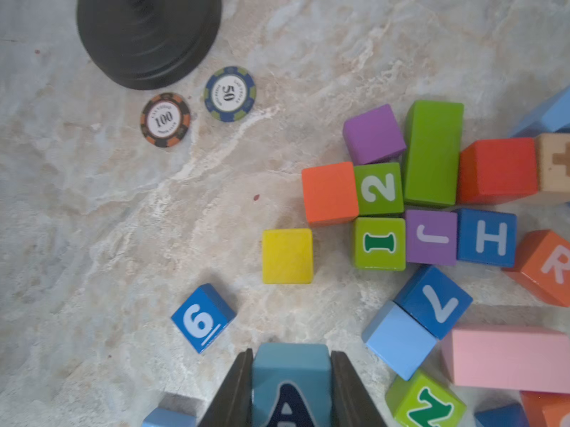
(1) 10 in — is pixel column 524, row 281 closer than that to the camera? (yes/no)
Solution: yes
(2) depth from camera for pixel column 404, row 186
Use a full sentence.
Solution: In camera coordinates, pixel column 404, row 186 has a depth of 5.9 in.
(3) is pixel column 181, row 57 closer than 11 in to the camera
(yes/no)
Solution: yes
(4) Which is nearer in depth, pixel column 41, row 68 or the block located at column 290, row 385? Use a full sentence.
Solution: Depth-wise, of pixel column 41, row 68 and the block located at column 290, row 385, the nearer is the block located at column 290, row 385.
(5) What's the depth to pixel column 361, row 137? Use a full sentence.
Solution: Pixel column 361, row 137 has a depth from the camera of 6.2 in.
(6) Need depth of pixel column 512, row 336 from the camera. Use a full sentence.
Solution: The depth of pixel column 512, row 336 is 5.1 in.
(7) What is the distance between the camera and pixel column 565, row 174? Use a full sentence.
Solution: Pixel column 565, row 174 lies at roughly 4.8 in from the camera.
